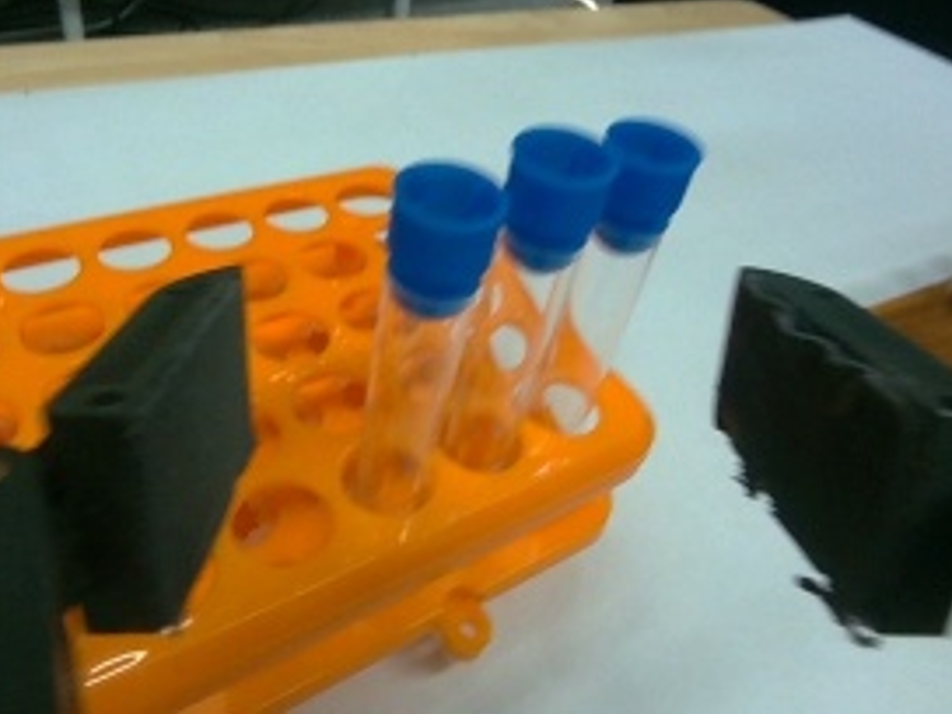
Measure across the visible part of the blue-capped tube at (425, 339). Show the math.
True size ≈ 1.4 cm
Edges: (377, 331), (463, 346)
Size in pixels = √((463 − 377)² + (346 − 331)²) = 87 px
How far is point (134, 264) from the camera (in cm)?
20.7
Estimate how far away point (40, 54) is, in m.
0.408
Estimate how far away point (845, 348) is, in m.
0.078
